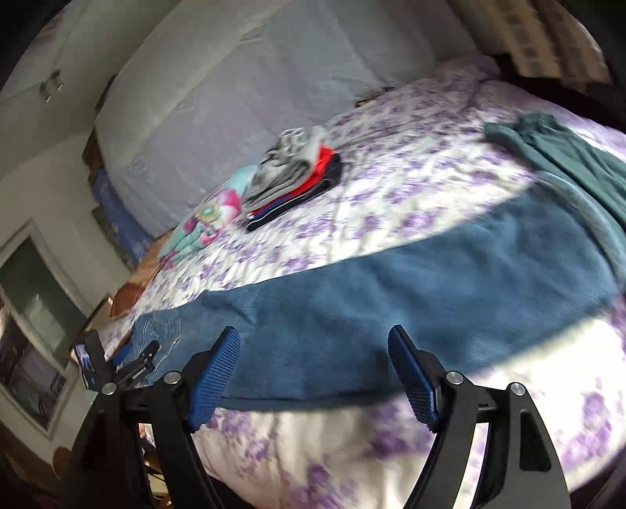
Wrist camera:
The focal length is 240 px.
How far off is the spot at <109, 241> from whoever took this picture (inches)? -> 58.5 inches
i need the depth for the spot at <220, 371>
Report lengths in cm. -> 9.0 centimeters
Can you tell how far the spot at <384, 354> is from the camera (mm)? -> 137 millimeters
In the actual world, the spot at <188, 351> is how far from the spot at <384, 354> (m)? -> 0.248 meters
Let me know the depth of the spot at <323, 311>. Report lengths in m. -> 0.186 meters
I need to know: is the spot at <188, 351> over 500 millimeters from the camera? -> No
